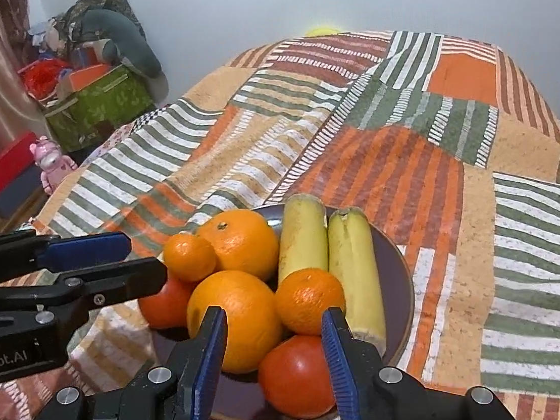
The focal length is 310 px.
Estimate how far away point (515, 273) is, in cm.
18.9
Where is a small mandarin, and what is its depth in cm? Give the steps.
Position in the image: (309, 301)
Endpoints: (285, 326), (330, 273)
Apparent span = sqrt((330 - 285)^2 + (326 - 273)^2) = 70 px
Actual span ≈ 3.7 cm
Depth = focal length * actual span / apparent span = 310 * 3.7 / 70 = 16.4 cm
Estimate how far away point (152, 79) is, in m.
1.48
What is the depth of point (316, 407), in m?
0.14
